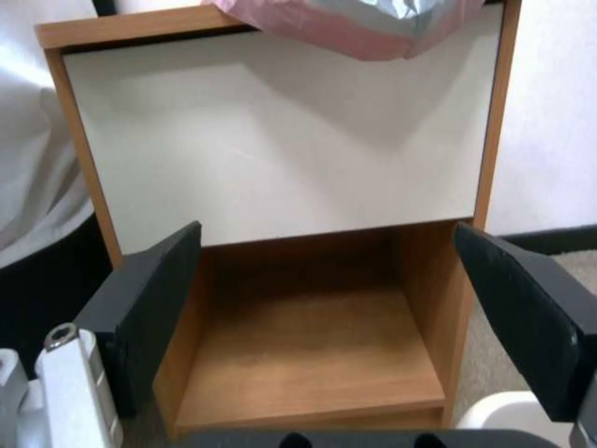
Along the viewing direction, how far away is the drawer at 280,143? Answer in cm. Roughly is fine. Roughly 27 cm from the viewpoint.
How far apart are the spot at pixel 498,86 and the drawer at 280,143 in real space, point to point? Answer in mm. Close to 190 mm.
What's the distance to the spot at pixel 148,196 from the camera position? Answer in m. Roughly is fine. Close to 0.28 m.
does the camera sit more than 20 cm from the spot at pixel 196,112 Yes
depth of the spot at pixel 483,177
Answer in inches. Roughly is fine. The camera is 11 in from the spot at pixel 483,177.
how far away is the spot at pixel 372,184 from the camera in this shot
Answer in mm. I'd say 287 mm.
